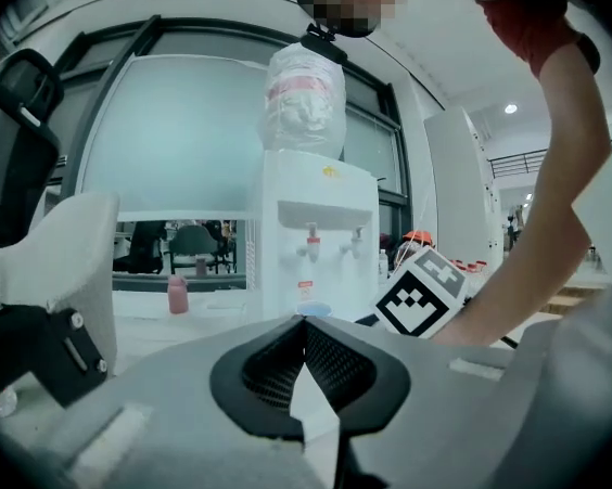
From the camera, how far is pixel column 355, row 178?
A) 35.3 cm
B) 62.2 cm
A
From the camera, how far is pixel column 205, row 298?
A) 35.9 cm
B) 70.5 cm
B
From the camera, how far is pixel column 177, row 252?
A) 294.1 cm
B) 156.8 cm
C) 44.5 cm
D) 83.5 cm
D
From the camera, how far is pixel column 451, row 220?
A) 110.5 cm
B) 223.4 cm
A
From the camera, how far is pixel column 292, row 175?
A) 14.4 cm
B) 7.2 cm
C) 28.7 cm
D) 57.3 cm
C
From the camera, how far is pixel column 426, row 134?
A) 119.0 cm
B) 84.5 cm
A
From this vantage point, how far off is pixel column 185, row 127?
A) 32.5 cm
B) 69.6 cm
B
